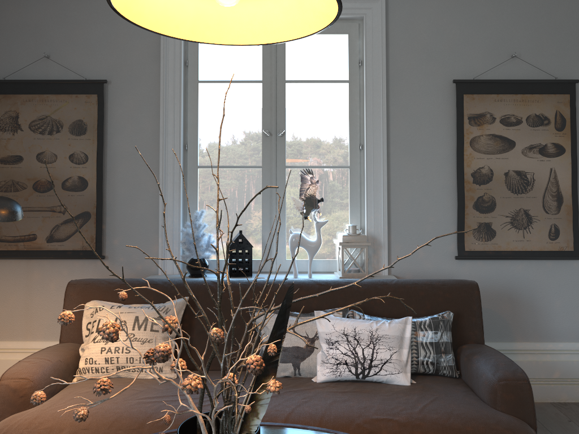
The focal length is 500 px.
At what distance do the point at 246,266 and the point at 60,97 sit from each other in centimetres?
159

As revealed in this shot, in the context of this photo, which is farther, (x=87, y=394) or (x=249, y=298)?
(x=249, y=298)

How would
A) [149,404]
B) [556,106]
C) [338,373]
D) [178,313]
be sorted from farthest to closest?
[556,106] > [178,313] > [338,373] > [149,404]

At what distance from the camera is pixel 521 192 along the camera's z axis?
3.11m

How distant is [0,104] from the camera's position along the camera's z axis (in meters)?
3.17

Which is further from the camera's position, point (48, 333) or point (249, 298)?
point (48, 333)

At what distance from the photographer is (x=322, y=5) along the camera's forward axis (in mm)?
1143

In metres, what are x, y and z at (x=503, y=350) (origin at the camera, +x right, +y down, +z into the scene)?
(1.34, 0.85, 3.14)

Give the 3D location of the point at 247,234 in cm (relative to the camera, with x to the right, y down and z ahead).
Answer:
(-27, 14, 324)

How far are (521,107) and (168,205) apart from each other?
7.49ft

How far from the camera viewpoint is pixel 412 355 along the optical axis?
2.33 m

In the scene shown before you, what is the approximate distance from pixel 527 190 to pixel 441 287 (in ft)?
3.30

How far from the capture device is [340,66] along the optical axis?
320 centimetres

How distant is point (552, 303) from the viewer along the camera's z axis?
3.15 metres

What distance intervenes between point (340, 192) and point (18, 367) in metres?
1.99

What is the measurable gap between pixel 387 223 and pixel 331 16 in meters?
2.13

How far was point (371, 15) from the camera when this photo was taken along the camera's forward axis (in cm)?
313

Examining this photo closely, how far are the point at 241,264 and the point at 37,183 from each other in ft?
4.60

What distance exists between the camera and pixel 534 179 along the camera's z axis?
3105 millimetres

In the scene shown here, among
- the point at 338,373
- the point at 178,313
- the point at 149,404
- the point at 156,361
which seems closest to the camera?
the point at 156,361

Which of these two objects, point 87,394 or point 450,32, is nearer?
point 87,394

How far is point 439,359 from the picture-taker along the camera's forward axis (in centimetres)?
235

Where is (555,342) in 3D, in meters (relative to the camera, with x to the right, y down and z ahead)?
(1.67, 0.81, 3.16)
